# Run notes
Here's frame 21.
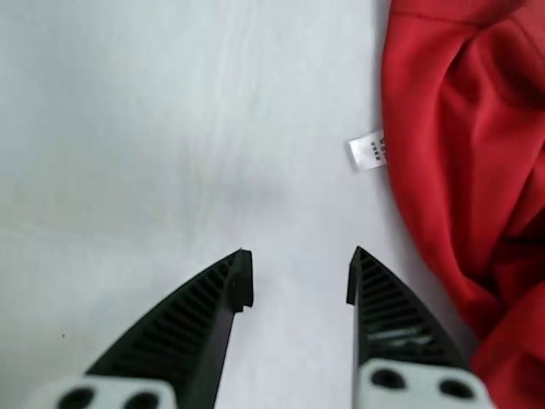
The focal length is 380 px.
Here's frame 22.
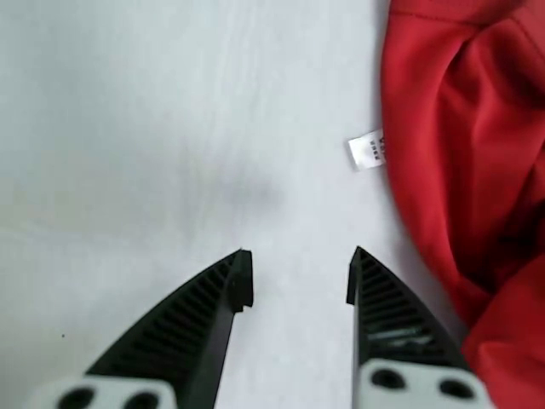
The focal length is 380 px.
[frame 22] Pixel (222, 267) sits 4.8 inches from the camera.
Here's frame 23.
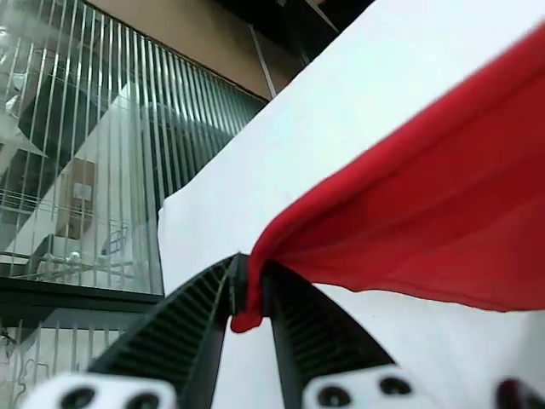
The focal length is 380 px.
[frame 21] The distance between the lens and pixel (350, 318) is 6.9 inches.
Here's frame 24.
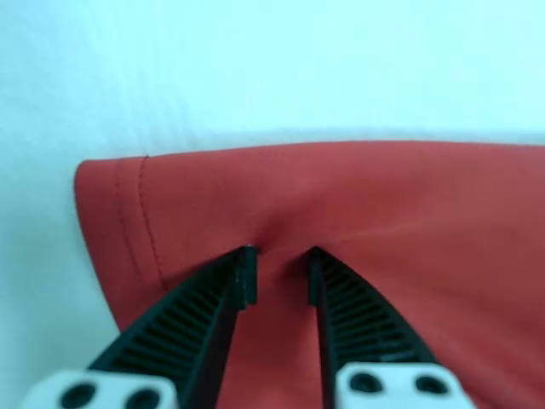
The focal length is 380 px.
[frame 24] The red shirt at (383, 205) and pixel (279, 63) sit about 2.3 inches from each other.
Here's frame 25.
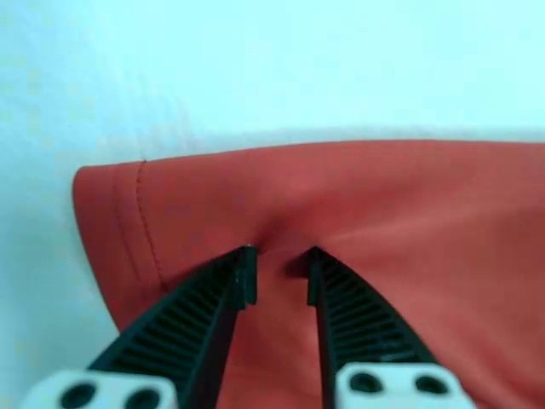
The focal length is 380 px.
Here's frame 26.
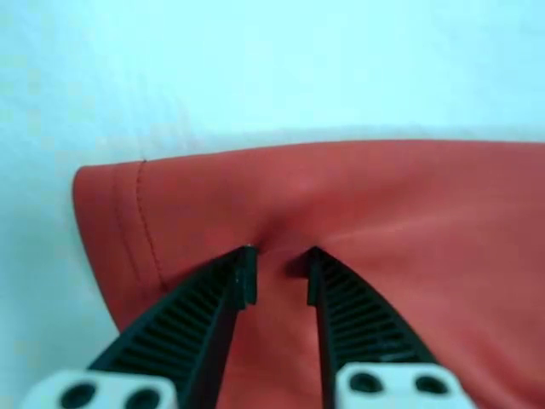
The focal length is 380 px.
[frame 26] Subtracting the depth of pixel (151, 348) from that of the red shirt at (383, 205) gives 2.1 inches.
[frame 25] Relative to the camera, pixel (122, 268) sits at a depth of 5.2 inches.
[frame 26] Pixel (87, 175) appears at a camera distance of 5.1 inches.
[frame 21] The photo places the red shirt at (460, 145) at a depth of 6.9 inches.
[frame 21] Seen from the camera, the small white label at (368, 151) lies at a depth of 7.0 inches.
